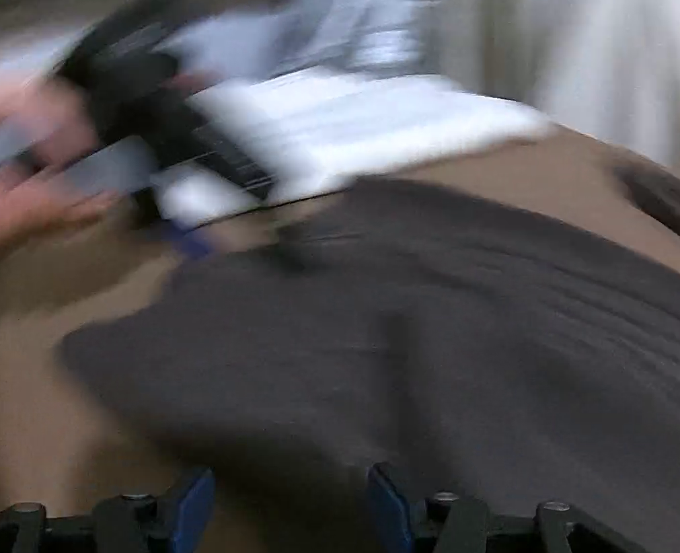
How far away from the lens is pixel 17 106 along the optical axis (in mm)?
225

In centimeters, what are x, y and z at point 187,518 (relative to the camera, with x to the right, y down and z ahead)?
(-3.3, 5.2, 9.5)

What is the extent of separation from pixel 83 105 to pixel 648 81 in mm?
855

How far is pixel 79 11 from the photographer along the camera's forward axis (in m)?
0.901

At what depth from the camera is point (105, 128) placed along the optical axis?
248mm

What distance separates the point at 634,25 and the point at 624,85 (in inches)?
4.68

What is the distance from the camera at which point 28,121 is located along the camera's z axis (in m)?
0.228

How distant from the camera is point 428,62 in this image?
49.95 inches

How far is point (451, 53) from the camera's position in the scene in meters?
1.248

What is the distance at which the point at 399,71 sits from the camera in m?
1.240

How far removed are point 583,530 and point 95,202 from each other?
0.261m

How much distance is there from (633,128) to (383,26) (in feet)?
2.275

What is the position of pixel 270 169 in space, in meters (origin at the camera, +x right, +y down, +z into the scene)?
(-0.032, -0.052, 0.235)

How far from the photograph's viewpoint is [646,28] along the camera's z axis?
67.5 centimetres

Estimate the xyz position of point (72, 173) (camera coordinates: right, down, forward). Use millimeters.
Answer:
(-145, -63, 246)

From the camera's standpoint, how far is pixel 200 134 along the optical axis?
0.232 meters

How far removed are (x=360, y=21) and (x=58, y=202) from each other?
115.0 cm
